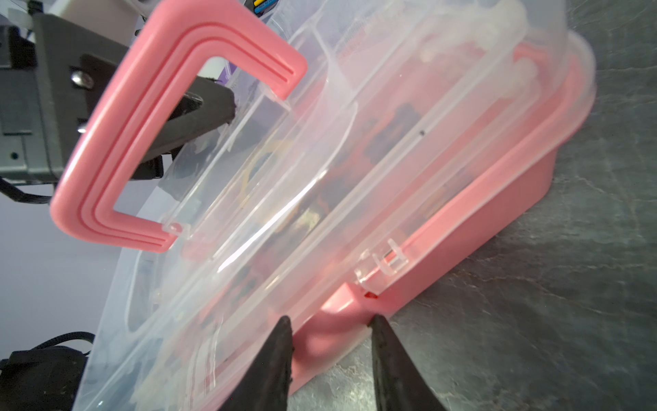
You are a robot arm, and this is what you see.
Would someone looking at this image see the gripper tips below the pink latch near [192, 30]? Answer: Yes.
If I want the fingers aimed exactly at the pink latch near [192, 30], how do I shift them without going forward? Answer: 43 mm left; 100 mm up.
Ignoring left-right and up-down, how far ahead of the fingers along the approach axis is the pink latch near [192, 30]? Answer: 23 mm.
